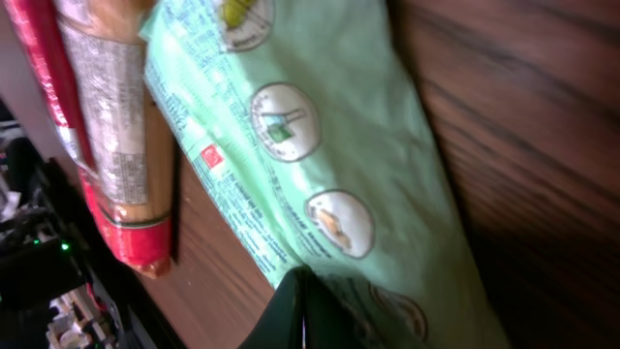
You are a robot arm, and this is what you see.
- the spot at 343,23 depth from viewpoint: 0.061 metres
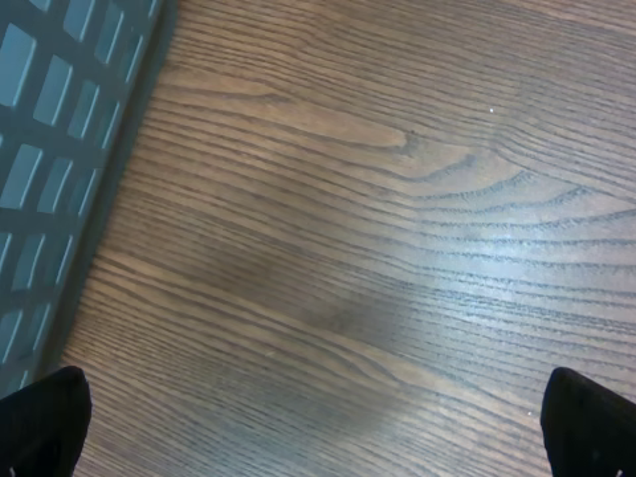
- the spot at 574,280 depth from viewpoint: 0.239 metres
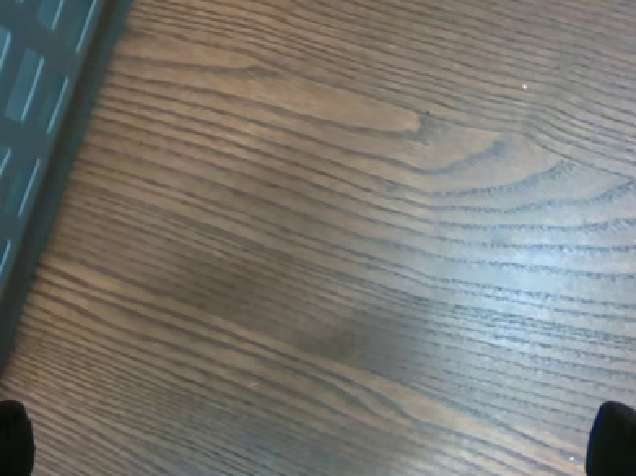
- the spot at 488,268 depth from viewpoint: 0.246 metres
